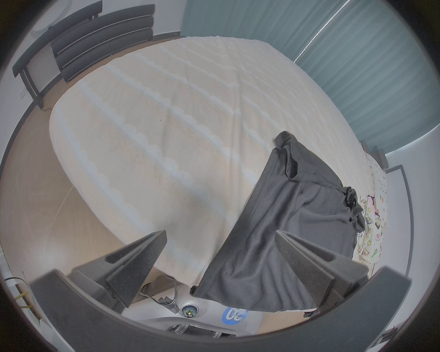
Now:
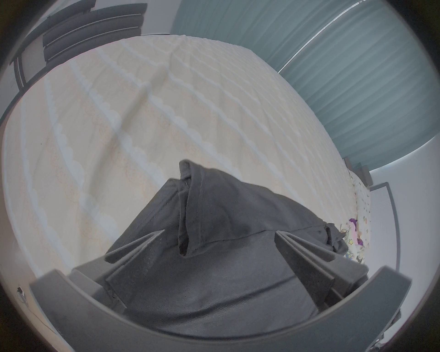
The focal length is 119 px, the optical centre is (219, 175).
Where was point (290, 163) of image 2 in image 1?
[323, 143]
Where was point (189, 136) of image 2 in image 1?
[274, 124]
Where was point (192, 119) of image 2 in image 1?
[271, 113]
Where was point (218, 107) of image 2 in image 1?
[279, 104]
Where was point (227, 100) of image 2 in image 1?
[280, 98]
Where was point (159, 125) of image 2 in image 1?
[257, 116]
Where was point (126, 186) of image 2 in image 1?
[255, 152]
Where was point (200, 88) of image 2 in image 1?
[264, 90]
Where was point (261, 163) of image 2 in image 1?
[309, 142]
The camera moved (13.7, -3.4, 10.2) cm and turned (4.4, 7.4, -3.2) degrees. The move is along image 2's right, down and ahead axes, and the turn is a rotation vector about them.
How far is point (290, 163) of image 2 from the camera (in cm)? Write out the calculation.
Match in image 1: (323, 143)
Lens distortion: too large to triangulate
Depth by eye ≈ 25.6 cm
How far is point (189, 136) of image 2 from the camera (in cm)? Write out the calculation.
Match in image 1: (274, 124)
Lens distortion: too large to triangulate
Depth by eye ≈ 16.0 cm
